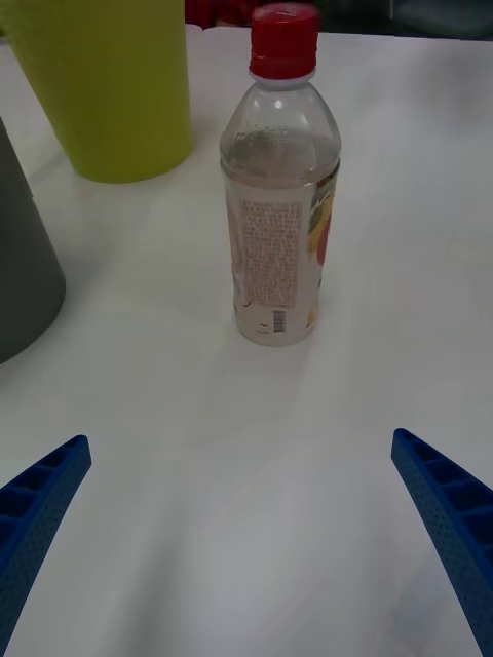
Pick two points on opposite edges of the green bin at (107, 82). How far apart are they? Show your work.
Real span ≈ 15.8 cm
Opposite edges: (34, 91), (188, 91)
Span in the image = 188 - 34 = 154 px
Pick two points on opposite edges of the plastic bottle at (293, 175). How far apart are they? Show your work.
Real span ≈ 6.3 cm
Opposite edges: (223, 175), (337, 175)
Span in the image = 337 - 223 = 114 px
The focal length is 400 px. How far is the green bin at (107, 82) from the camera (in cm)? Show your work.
Depth = focal length · real span / span in the image = 400 · 15.8 / 154 = 41.0 cm
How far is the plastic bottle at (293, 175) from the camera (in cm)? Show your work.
Depth = focal length · real span / span in the image = 400 · 6.3 / 114 = 22.1 cm
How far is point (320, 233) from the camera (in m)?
0.24
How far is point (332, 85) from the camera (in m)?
0.60
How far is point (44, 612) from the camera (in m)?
0.21
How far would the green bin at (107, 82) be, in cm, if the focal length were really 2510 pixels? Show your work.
Depth = focal length · real span / span in the image = 2510 · 15.8 / 154 = 257.5 cm
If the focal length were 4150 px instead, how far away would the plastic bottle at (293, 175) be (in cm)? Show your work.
Depth = focal length · real span / span in the image = 4150 · 6.3 / 114 = 229.3 cm
